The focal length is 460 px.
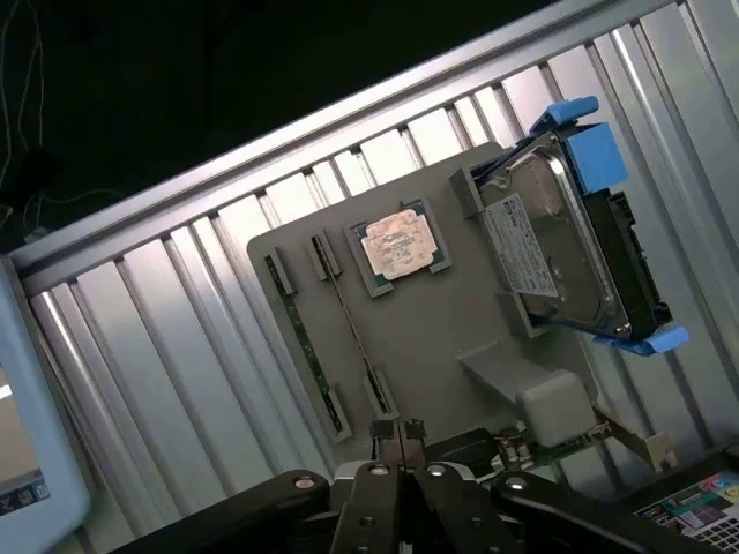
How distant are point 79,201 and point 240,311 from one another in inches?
40.93

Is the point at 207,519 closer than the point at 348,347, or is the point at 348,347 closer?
the point at 207,519

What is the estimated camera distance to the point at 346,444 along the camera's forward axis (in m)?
0.339

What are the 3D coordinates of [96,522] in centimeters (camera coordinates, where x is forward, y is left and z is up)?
(34.6, 20.9, -18.5)

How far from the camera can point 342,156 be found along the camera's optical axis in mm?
344

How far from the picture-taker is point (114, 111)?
44.51 inches

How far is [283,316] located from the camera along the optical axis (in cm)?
34.0

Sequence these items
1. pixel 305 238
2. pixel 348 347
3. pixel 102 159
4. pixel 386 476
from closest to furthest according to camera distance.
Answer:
pixel 386 476 < pixel 305 238 < pixel 348 347 < pixel 102 159

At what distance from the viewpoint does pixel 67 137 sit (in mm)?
1141

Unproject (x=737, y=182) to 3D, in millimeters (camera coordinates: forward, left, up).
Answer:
(350, -288, 78)

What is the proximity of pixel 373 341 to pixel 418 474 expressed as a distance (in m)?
0.234

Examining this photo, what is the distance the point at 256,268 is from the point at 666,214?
31.8 cm

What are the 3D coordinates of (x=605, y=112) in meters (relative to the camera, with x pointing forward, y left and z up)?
(0.347, -0.183, 0.131)

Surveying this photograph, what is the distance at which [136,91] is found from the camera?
1.126 m

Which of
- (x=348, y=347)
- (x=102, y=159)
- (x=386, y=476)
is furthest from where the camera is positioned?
(x=102, y=159)

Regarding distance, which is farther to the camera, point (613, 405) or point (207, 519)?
point (613, 405)

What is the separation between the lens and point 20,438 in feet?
1.016

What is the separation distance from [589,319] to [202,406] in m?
0.276

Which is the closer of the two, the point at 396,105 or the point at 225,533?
the point at 225,533

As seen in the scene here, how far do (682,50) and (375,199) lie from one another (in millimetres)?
265

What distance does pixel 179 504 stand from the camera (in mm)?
346

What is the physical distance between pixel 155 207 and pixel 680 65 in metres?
0.418

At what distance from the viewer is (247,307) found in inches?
13.57
